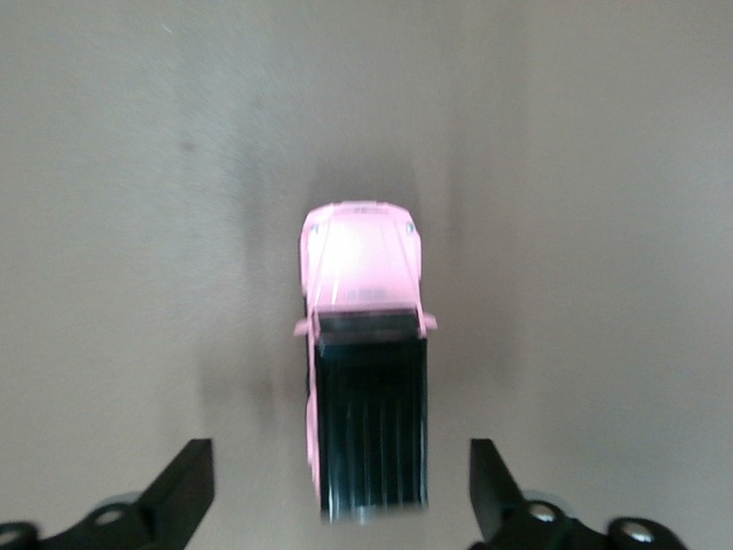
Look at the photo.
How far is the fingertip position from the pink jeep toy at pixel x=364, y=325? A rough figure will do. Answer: 0.05 metres.
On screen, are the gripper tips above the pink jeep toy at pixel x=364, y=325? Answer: No.
